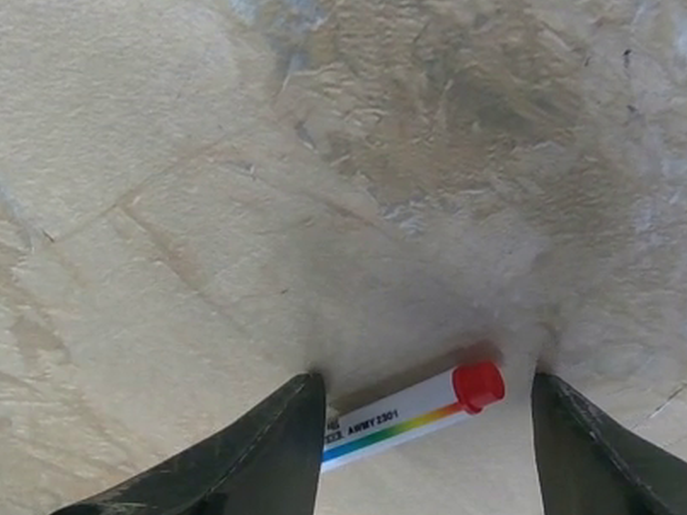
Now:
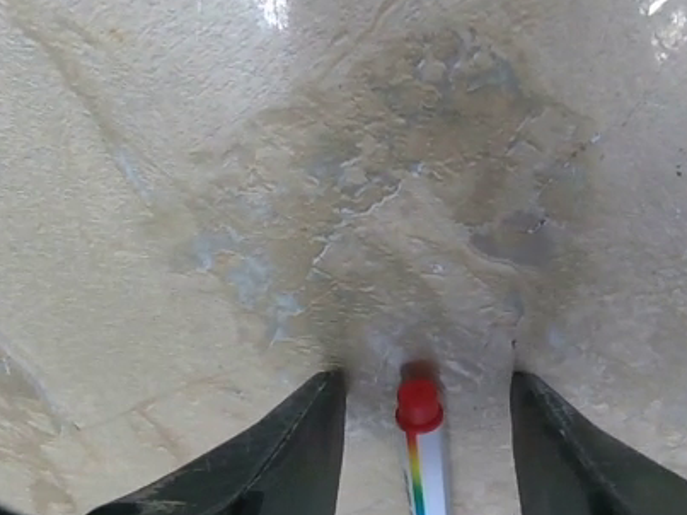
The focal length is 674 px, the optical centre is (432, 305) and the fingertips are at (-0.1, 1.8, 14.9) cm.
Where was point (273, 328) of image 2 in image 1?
[286, 55]
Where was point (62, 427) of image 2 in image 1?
[32, 239]
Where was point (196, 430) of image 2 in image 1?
[199, 232]
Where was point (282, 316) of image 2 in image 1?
[297, 33]
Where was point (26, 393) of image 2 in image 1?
out of view
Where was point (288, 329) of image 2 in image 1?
[308, 57]
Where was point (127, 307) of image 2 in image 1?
[83, 36]
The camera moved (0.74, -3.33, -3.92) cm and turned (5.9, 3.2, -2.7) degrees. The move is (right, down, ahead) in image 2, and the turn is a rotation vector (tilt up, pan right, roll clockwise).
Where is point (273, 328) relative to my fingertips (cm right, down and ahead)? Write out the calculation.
In image 1: (286, 55)
Lens distortion: small
Without the rotation = (286, 55) rotated by (-5.9, -3.2, 2.7) degrees = (262, 121)
Parallax in y = 121 − 328 = -207 px
Pixels from centre = 121 − 305 = -184 px
Depth = (focal length × move down − pixels from centre × move ahead) / parallax = (674 × (-3.33) − (-184) × (-3.92)) / (-207) = (-2244.42 − 721.28) / (-207) = -2965.7 / (-207) = 14.3 cm
Right of the camera = (x − centre x) × depth / focal length = (273 − 432) × 14.3 / 674 = -3.4 cm
Down from the camera = (y − centre y) × depth / focal length = (328 − 305) × 14.3 / 674 = 0.5 cm
From the fingertips = (right, down, depth) − fingertips = (-3.4, 0.5, 14.3) − (-0.1, 1.8, 14.9) = (-3.3, -1.3, -0.6) cm
Between the fingers? maybe
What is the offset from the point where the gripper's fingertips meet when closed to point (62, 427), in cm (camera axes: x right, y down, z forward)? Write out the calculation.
In image 1: (32, 239)
Lens distortion: small
Without the rotation = (32, 239) rotated by (-5.9, -3.2, 2.7) degrees = (-16, 287)
Parallax in y = 287 − 427 = -140 px
Pixels from centre = 287 − 305 = -18 px
Depth = (focal length × move down − pixels from centre × move ahead) / parallax = (674 × (-3.33) − (-18) × (-3.92)) / (-140) = (-2244.42 − 70.56) / (-140) = -2314.98 / (-140) = 16.5 cm
Right of the camera = (x − centre x) × depth / focal length = (62 − 432) × 16.5 / 674 = -9.1 cm
Down from the camera = (y − centre y) × depth / focal length = (427 − 305) × 16.5 / 674 = 3.0 cm
From the fingertips = (right, down, depth) − fingertips = (-9.1, 3.0, 16.5) − (-0.1, 1.8, 14.9) = (-9.0, 1.2, 1.6) cm
Between the fingers? no
